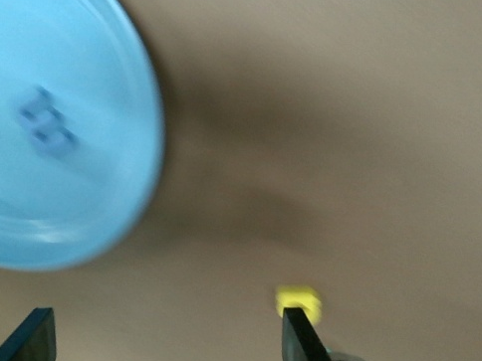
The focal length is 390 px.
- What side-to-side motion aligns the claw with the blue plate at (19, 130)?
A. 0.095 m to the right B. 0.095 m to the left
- B
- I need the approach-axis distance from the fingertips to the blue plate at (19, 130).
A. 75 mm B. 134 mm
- A
